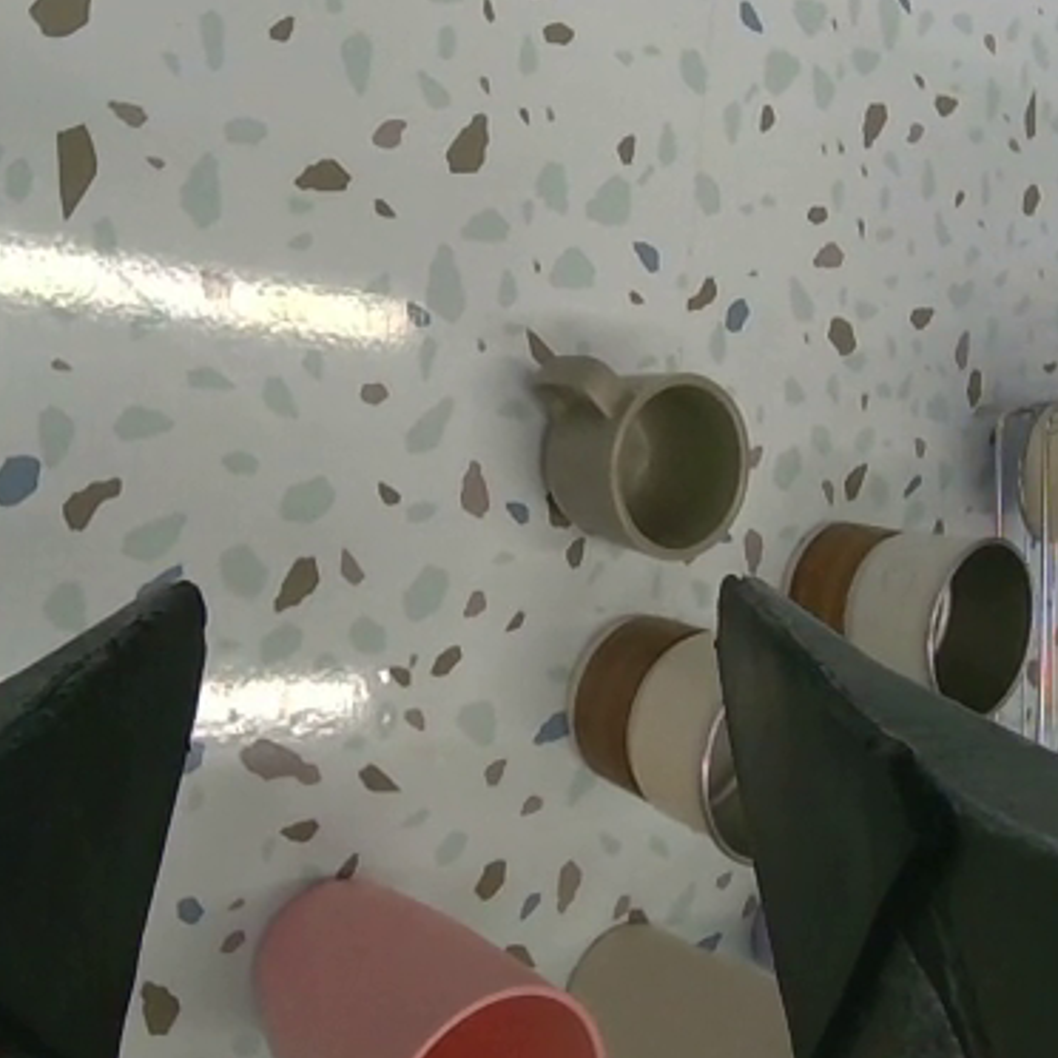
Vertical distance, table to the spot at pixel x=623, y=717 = 3.6 centimeters
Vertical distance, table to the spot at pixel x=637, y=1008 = 3.9 centimeters
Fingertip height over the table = 21.4 centimeters
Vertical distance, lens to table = 33.8 centimeters
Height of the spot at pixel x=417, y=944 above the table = 6.9 centimeters
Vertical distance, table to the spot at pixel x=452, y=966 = 8.6 centimeters
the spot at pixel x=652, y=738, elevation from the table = 5.4 centimeters
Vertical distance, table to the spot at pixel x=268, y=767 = 0.0 centimeters
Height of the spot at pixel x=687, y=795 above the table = 7.5 centimeters
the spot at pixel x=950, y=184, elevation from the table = 0.0 centimeters
